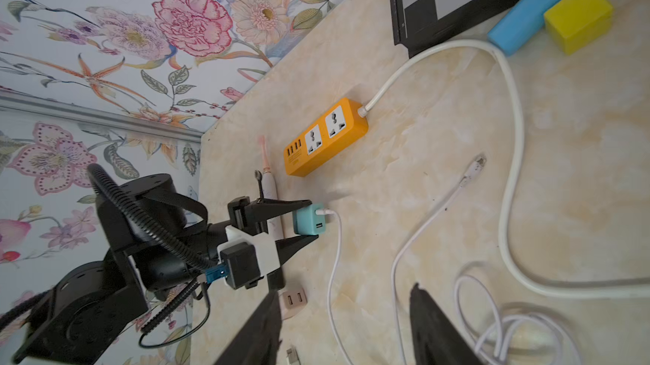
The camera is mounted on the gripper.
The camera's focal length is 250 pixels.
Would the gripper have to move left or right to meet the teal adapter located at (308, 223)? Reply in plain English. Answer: That's left.
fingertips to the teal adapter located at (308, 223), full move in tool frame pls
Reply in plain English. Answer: Shift 54 mm to the left, 128 mm down and 208 mm forward.
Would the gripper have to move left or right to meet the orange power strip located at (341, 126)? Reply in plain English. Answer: That's left.
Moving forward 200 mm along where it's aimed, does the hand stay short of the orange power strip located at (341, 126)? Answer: yes
